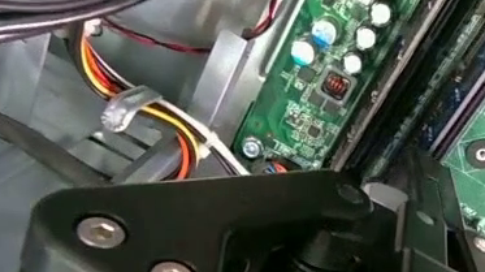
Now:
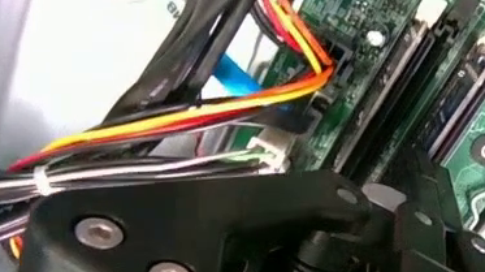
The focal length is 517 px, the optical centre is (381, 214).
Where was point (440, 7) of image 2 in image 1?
out of view
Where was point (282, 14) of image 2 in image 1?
out of view
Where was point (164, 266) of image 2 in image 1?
on the gripper
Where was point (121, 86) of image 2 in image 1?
out of view
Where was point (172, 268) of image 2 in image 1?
on the gripper
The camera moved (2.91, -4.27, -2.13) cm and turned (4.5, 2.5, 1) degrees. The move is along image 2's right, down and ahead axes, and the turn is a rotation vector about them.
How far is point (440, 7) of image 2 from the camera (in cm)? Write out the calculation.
Match in image 1: out of view, so can't triangulate
Depth ≈ 14.7 cm
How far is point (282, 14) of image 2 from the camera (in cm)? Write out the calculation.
Match in image 1: out of view, so can't triangulate
Depth ≈ 13.0 cm
